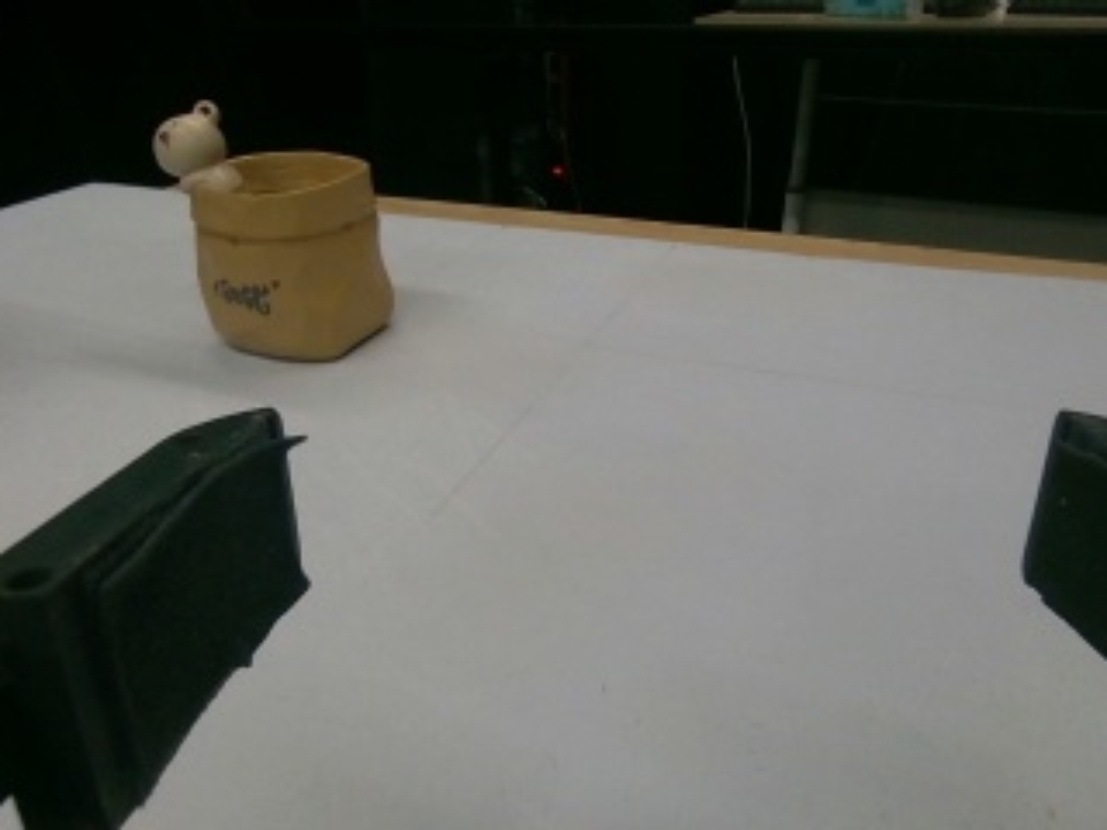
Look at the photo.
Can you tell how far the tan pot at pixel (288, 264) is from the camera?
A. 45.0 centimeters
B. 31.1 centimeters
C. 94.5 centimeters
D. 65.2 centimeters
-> B.
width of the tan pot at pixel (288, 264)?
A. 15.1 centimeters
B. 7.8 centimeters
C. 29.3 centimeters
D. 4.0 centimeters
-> B.
